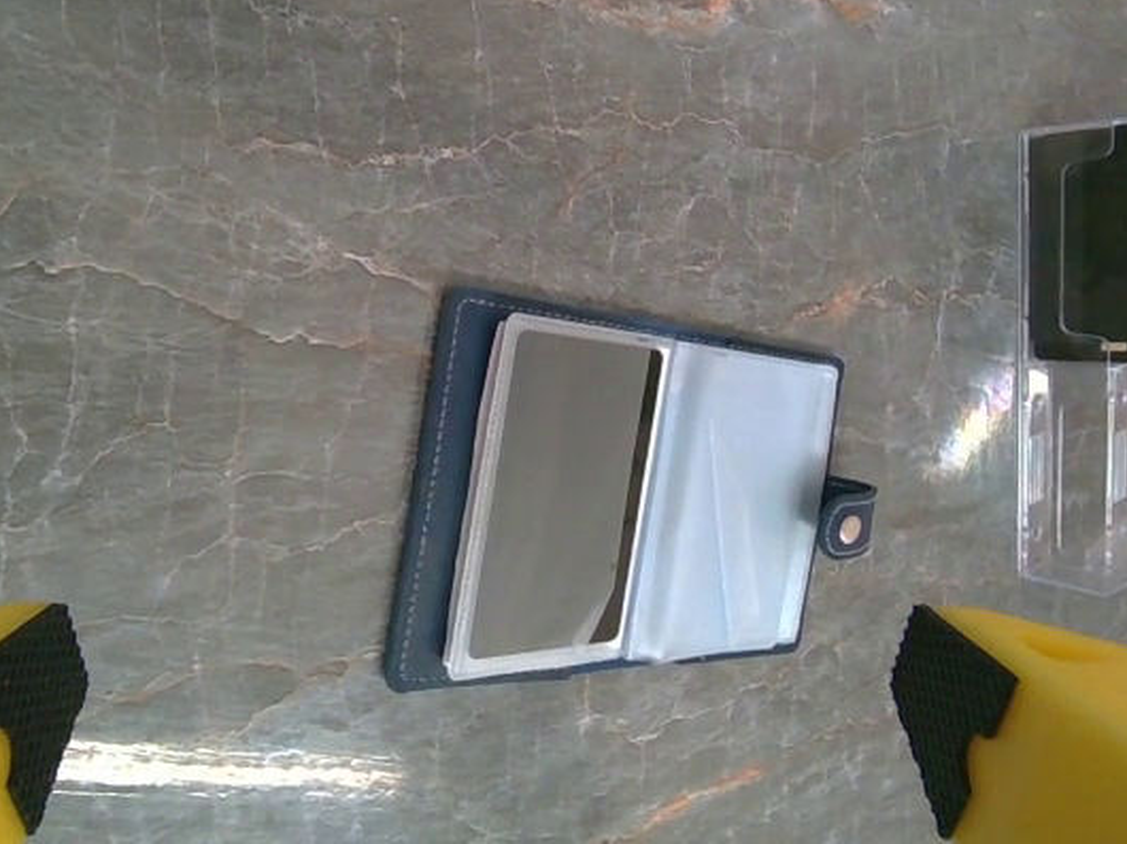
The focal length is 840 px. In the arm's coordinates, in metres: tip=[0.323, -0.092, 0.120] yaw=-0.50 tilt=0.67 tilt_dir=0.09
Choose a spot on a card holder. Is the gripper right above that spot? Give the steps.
Card holder: at (711, 555)
Where the gripper would land: (219, 454)
Gap right in the image ≈ 0.144 m
Gap up in the image ≈ -0.050 m
Image right, in the arm's axes = (cos(yaw), sin(yaw)) = (cos(-0.50), sin(-0.50)) = (0.878, -0.479)
Image up, in the arm's axes = (-sin(yaw), cos(yaw)) = (0.479, 0.878)
Move = gap right × image right + gap up × image up = 0.144 × (0.878, -0.479) + (-0.050) × (0.479, 0.878) = (0.102, -0.113) m
Target = tip + move = (0.323, -0.092) + (0.102, -0.113) = (0.425, -0.205) m
Distance to move = √(0.102² + (-0.113)²) = 0.152 m
Lined up (within 0.02 m)? 0.152 ≥ 0.02, so no
